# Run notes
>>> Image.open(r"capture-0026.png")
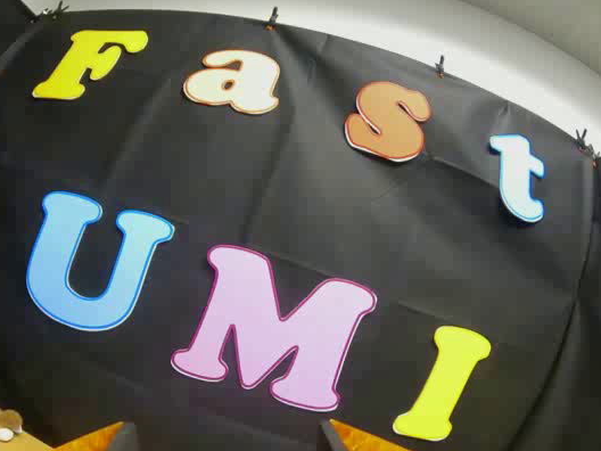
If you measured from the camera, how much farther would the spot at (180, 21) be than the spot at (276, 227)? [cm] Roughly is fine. 19 centimetres
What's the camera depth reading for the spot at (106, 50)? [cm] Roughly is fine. 93 centimetres
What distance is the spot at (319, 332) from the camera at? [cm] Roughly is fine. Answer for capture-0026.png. 72 centimetres
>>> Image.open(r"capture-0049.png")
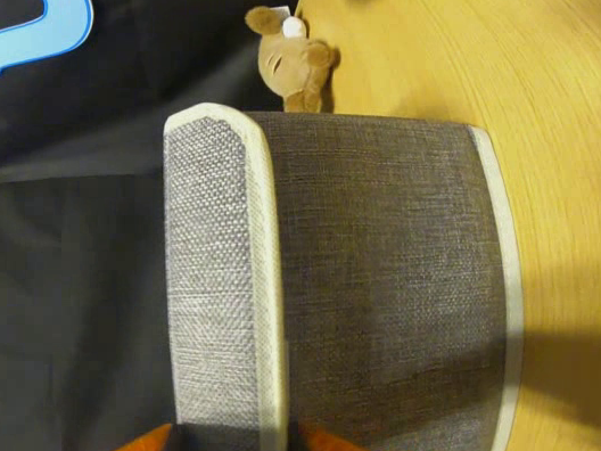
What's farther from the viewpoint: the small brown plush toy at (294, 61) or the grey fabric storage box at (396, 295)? the small brown plush toy
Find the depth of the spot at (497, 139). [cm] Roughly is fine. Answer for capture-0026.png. 89 centimetres
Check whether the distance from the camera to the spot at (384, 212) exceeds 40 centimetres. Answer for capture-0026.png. yep
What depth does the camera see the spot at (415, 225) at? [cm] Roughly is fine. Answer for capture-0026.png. 81 centimetres
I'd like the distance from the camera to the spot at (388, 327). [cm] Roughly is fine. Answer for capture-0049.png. 14 centimetres
